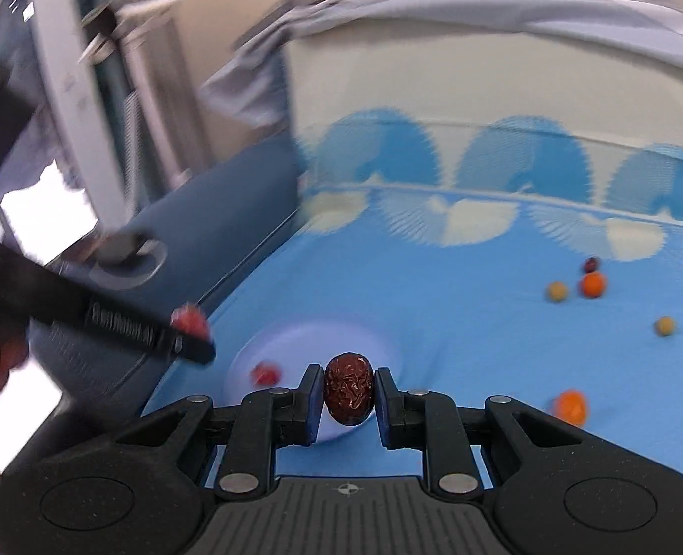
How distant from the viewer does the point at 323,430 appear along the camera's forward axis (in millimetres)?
351

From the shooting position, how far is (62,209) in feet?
6.040

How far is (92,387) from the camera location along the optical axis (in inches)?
13.70

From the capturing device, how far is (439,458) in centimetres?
6.5

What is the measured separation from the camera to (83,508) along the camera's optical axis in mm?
41

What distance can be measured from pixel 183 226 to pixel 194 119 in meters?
0.705

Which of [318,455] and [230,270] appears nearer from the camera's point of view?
[318,455]

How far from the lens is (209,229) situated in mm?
549

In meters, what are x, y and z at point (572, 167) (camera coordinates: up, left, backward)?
(0.204, -0.420, -0.565)

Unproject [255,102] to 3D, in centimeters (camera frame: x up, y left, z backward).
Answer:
(41.0, 20.2, -78.6)

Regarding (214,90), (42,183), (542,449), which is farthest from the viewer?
(42,183)

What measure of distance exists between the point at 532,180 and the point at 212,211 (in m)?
0.568

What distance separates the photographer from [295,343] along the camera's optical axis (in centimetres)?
46.2

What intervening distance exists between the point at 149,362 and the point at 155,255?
0.143m

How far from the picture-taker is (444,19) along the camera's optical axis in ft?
1.743

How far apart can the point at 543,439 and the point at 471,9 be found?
686mm

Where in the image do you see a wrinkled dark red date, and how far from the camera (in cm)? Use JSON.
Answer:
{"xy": [348, 388], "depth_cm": 12.7}

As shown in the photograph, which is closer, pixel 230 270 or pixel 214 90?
pixel 230 270
